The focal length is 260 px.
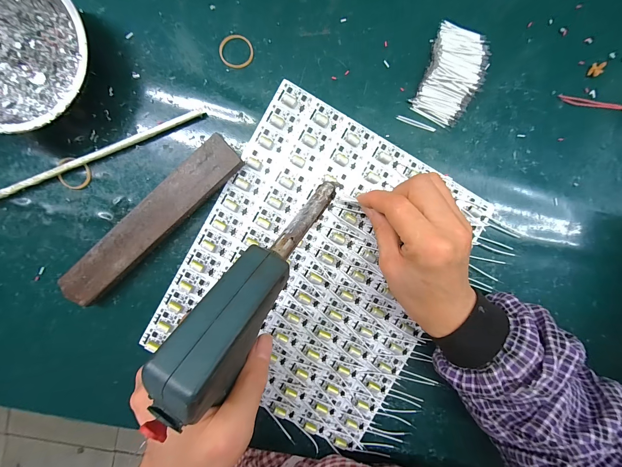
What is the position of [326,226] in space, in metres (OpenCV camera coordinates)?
(0.015, -0.007, 0.256)

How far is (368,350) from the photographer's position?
266 millimetres

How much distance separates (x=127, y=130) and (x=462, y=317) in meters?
0.334

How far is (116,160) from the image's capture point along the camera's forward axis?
0.805 feet

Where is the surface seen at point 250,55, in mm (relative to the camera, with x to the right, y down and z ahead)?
(-57, -165, 244)

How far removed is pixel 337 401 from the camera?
26.9cm

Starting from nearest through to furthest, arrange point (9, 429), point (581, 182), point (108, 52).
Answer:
point (108, 52)
point (581, 182)
point (9, 429)

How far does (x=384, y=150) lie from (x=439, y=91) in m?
0.072

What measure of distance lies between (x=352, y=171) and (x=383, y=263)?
9.4 centimetres

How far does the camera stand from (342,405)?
0.270m

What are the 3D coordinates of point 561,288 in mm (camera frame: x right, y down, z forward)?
(262, 57, 274)

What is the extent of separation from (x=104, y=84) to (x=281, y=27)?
169mm

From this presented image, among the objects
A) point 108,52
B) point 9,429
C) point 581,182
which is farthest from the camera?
point 9,429

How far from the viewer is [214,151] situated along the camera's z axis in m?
0.234

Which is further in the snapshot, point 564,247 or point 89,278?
point 564,247

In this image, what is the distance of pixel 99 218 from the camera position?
250 millimetres

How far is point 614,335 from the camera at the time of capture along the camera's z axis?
279 mm

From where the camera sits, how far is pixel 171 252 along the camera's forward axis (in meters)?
0.255

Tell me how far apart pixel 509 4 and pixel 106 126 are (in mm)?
399

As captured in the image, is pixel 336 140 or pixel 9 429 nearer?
pixel 336 140

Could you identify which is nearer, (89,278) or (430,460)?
(89,278)

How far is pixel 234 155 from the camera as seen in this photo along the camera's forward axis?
9.24 inches

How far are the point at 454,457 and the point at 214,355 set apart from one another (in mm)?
315
